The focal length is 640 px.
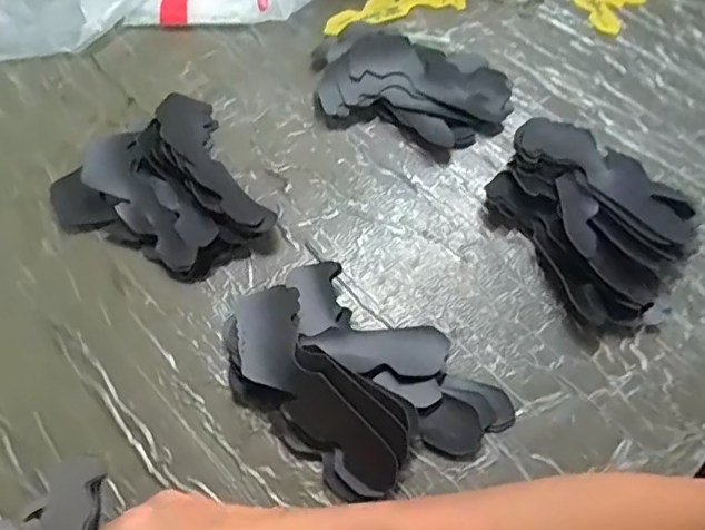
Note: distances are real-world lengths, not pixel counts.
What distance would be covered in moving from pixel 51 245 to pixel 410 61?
336mm

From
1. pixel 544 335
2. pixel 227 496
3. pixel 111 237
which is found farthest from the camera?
pixel 111 237

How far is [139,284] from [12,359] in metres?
0.100

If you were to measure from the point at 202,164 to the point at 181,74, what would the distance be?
0.392 ft

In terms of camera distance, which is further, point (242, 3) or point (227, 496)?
point (242, 3)

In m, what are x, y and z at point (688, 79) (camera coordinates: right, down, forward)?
(0.302, -0.166, 0.570)

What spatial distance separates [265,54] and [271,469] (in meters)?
0.388

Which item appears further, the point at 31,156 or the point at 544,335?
the point at 31,156

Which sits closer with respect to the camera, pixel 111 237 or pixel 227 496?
pixel 227 496

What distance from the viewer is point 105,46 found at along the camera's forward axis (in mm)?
611

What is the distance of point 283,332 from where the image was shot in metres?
0.421

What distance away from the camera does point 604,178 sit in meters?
0.493

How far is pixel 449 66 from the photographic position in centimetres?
56.7

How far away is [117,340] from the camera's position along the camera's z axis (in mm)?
460

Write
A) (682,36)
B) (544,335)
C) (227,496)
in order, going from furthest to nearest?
(682,36) > (544,335) > (227,496)

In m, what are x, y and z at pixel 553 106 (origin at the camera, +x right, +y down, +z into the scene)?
(0.178, -0.140, 0.562)

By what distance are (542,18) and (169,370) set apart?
0.476 m

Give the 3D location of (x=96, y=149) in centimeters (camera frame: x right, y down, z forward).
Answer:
(-20.4, -9.2, 50.7)

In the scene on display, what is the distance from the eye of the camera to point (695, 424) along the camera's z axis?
41.2 centimetres

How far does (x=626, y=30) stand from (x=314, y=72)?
11.81 inches

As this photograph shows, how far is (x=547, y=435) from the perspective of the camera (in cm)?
41.6

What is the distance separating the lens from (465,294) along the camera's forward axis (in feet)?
1.549

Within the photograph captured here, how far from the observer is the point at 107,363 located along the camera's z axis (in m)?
0.451
